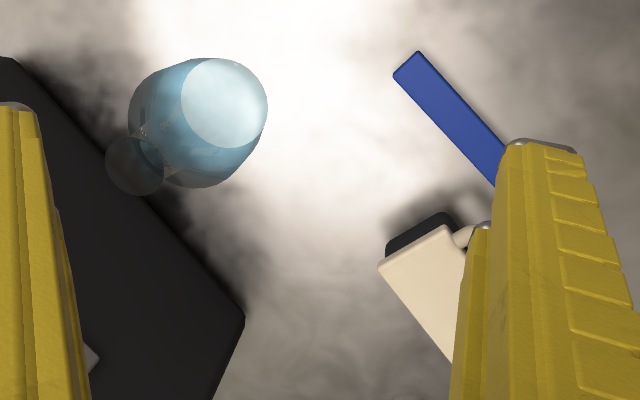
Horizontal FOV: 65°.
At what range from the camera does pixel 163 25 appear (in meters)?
0.370

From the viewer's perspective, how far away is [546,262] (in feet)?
0.316

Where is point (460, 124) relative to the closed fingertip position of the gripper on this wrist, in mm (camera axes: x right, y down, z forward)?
(111, -50, 210)

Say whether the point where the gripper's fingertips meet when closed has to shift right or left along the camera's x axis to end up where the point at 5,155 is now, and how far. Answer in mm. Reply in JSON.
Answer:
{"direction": "left", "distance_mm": 53}

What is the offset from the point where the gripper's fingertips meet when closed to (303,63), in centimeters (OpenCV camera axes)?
(-0.1, -9.6, 22.0)

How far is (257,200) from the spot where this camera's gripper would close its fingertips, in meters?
0.273

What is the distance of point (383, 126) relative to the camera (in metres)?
0.377

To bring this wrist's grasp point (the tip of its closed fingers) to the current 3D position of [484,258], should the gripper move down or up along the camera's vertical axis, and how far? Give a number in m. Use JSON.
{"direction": "down", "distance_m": 0.021}

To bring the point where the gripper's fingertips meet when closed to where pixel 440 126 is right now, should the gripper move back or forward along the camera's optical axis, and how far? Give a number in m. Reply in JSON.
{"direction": "forward", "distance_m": 0.212}

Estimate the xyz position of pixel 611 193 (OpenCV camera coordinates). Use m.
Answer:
(0.217, -0.005, 0.372)

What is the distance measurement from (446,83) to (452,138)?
0.131 feet

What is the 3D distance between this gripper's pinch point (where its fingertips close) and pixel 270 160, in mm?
257

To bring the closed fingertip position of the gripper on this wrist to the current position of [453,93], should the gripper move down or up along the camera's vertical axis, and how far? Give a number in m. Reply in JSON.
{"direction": "up", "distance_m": 0.070}

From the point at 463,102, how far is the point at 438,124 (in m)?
0.023

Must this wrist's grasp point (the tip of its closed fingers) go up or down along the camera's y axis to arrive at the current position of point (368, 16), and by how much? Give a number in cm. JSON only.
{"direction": "up", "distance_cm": 12.3}

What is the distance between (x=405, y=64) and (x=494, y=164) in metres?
0.097

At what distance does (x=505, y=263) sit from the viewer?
9.9 centimetres

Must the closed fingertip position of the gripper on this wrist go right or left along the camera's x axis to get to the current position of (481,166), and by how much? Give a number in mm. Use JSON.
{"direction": "right", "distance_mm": 129}

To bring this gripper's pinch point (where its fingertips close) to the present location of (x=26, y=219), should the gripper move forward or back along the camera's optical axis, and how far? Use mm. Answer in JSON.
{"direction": "back", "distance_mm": 56}

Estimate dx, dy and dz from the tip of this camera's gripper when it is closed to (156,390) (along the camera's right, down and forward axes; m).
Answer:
(-0.096, 0.129, 0.181)
